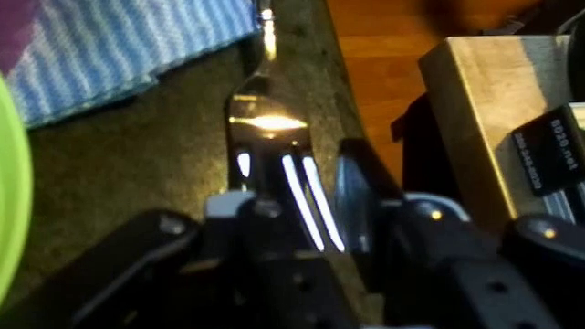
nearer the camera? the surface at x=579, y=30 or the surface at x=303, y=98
the surface at x=303, y=98
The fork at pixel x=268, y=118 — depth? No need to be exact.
about 226 mm
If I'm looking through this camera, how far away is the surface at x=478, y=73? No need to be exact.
about 401 mm
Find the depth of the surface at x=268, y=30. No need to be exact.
about 237 mm
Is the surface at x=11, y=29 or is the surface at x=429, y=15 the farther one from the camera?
the surface at x=429, y=15
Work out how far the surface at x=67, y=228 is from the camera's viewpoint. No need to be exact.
about 185 mm
